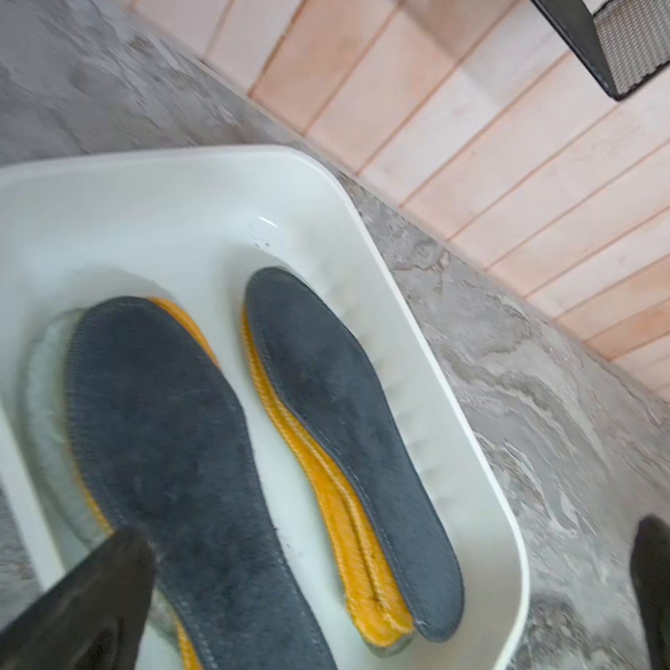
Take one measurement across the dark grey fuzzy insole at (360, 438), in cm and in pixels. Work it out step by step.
Actual size ≈ 25.5 cm
Edge pixels: (260, 271), (462, 610)
Size in the image = sqrt((462 - 260)^2 + (610 - 271)^2) = 395 px
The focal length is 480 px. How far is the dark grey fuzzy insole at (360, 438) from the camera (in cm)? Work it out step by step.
Depth = focal length * actual size / size in the image = 480 * 25.5 / 395 = 31.0 cm
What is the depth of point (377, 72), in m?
0.434
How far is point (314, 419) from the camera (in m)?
0.307
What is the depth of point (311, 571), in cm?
30.5
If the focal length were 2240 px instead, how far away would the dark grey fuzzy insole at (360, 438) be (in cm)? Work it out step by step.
Depth = focal length * actual size / size in the image = 2240 * 25.5 / 395 = 144.6 cm
